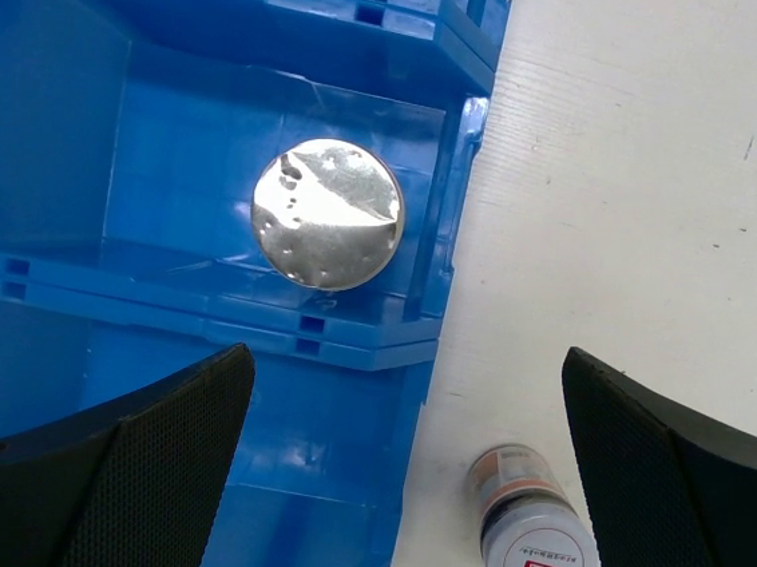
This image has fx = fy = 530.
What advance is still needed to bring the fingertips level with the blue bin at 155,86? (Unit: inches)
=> Approximately 9.0 inches
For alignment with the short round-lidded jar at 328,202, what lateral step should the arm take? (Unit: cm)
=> 3.1 centimeters left
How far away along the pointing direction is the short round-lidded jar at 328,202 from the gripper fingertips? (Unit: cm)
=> Approximately 7.0 centimeters
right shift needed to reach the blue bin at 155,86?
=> No
